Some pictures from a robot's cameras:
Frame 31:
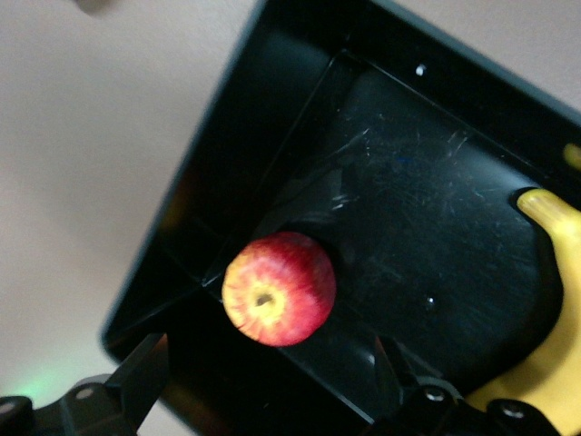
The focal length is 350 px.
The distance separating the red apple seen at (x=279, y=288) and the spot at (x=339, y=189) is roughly 8.6 centimetres.
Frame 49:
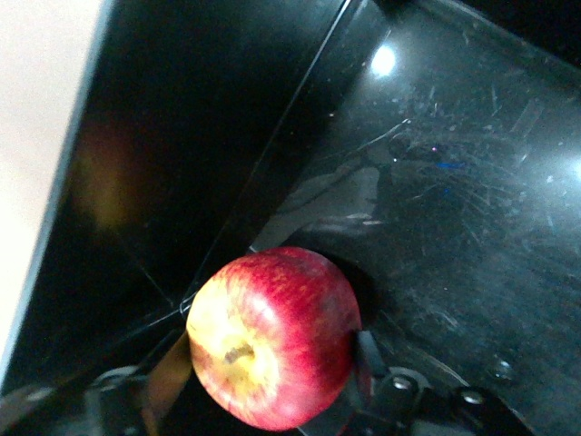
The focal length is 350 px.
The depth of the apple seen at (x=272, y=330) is 13.0 centimetres.
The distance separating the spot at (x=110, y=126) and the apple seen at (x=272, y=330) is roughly 8.7 centimetres.
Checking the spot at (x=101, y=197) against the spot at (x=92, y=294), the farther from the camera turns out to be the spot at (x=92, y=294).
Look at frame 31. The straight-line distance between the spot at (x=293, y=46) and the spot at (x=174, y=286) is 18.3 centimetres.
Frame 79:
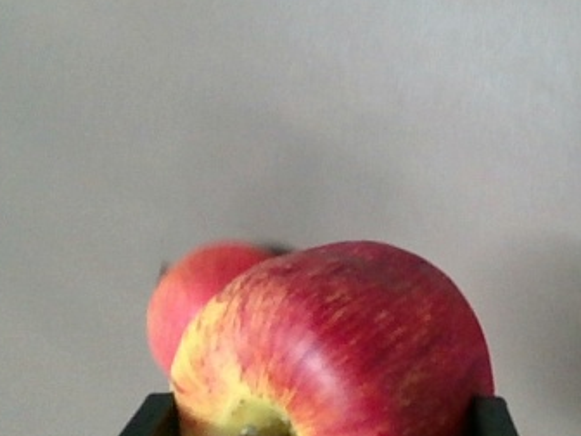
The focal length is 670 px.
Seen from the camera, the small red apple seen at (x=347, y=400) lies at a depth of 12.9 centimetres.
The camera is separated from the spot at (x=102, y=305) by 44.2 centimetres.
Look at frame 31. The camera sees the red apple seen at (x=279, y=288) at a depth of 20.8 centimetres.
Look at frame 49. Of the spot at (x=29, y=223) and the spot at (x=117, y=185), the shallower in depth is the spot at (x=117, y=185).
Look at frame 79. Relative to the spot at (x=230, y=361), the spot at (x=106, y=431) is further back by 31.3 centimetres.
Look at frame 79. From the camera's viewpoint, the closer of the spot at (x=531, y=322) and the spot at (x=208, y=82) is the spot at (x=531, y=322).
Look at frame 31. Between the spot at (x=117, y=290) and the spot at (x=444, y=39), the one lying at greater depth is the spot at (x=117, y=290).
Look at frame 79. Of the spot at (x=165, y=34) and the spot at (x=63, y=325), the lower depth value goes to the spot at (x=165, y=34).
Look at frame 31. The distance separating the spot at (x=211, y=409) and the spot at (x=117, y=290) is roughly 17.8 centimetres.
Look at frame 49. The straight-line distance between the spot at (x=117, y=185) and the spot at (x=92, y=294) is 5.7 centimetres.
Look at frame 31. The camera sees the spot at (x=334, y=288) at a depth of 23.3 centimetres.
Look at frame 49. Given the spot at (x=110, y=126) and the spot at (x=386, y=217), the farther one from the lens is the spot at (x=386, y=217).
